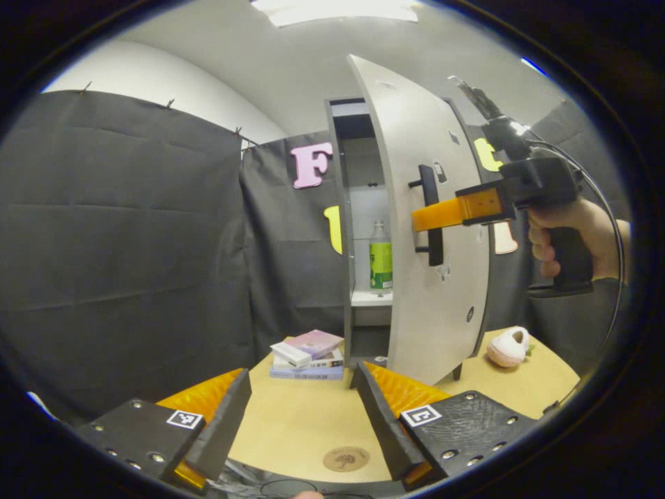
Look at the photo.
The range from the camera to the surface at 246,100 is 191.4cm.
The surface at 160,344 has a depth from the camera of 69.5cm.
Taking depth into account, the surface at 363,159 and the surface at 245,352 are 131.8cm apart.
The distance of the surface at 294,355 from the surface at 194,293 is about 62.6cm.
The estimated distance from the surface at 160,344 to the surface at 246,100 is 282.7cm.
